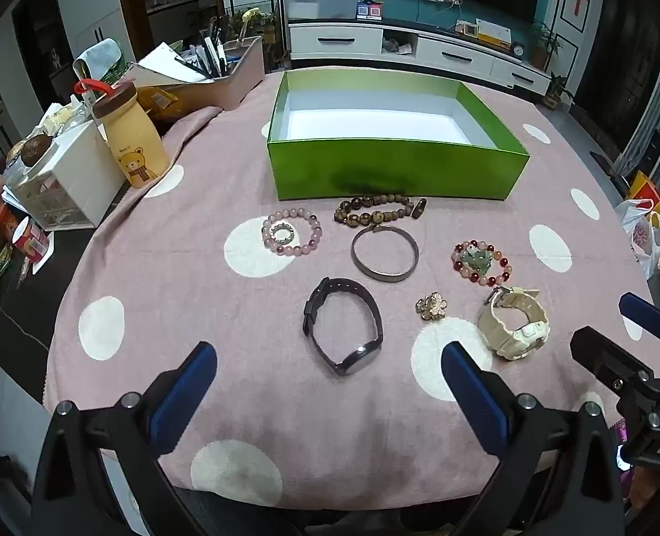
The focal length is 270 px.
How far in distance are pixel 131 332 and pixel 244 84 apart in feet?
1.479

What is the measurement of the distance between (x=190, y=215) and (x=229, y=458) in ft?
0.802

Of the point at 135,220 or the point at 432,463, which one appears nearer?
the point at 432,463

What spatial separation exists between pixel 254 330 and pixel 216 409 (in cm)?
7.1

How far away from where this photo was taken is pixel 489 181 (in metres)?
0.259

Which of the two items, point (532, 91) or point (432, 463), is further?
point (532, 91)

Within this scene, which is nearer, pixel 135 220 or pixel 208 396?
pixel 208 396

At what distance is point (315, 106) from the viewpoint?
14.70 inches

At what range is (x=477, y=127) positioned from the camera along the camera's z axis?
12.46 inches

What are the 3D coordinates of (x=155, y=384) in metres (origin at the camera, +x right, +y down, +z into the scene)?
(-0.057, 0.038, 0.070)

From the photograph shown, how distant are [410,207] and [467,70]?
1.998 metres

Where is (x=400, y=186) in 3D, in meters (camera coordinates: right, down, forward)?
(0.073, -0.085, 0.269)

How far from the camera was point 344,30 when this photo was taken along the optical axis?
125.9 cm

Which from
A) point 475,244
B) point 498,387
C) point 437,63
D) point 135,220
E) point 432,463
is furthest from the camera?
point 437,63

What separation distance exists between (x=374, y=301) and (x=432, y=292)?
59 millimetres

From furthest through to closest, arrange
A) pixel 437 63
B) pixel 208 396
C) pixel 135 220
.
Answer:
pixel 437 63 → pixel 135 220 → pixel 208 396

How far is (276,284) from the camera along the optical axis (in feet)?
0.755

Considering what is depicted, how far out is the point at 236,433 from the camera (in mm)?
167

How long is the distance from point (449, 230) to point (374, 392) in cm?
17.5

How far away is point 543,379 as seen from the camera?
178 millimetres

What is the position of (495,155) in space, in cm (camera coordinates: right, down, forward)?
(17.0, -11.5, 22.6)

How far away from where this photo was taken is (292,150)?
0.737 ft

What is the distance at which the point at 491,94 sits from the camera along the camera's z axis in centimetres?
47.5
